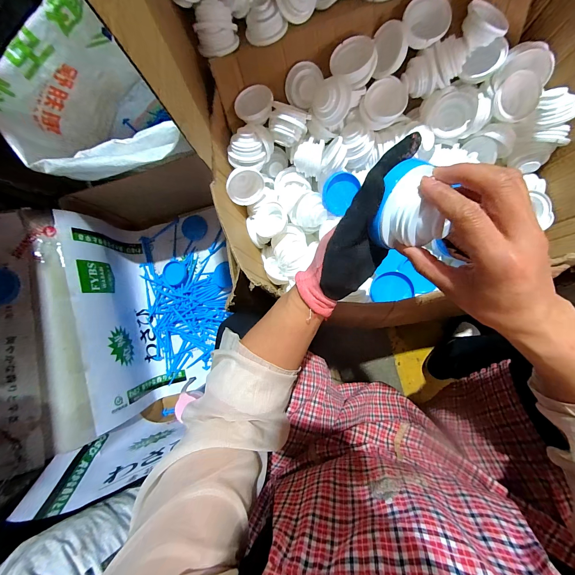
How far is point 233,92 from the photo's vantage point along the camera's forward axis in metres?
0.482

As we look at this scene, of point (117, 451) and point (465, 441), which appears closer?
point (465, 441)

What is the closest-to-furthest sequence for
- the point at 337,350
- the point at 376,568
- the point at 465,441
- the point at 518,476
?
the point at 376,568
the point at 518,476
the point at 465,441
the point at 337,350

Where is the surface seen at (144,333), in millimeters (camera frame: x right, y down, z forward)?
(-442, 142, 786)

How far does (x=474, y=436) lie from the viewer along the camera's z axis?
1.197 feet

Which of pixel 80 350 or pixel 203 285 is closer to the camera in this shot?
pixel 80 350

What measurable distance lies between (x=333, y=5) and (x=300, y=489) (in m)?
0.725

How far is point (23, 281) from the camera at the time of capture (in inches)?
21.86

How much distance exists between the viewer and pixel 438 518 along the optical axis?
0.669ft

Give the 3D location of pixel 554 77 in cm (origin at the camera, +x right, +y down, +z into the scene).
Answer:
(46.5, -36.5, 44.2)

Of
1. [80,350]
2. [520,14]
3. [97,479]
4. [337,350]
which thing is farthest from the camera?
[337,350]

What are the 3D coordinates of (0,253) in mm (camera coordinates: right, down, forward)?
(-657, -78, 581)

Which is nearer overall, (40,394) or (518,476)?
(518,476)

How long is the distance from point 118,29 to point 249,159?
0.870 feet

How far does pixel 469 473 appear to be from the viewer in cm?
34.1

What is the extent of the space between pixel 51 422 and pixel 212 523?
533mm

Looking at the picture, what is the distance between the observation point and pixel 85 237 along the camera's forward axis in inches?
26.36

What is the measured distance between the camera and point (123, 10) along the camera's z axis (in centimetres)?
25.7

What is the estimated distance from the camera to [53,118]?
62.5cm

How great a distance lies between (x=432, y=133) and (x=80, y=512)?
916 mm

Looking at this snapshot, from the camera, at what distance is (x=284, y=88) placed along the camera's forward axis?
19.33 inches

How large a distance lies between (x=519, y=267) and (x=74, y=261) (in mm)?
824

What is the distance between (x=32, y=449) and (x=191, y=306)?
0.442 m
